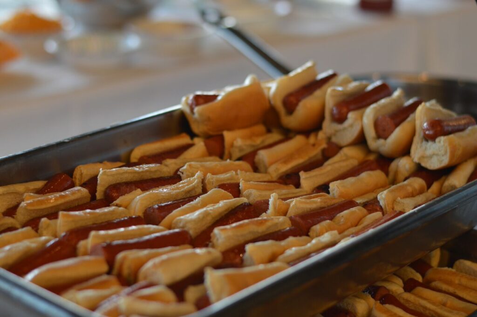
The golden brown bun near x=229, y=108 has a width of 0.2 feet.
From the lens, the tong handle is about 5.2 feet away.
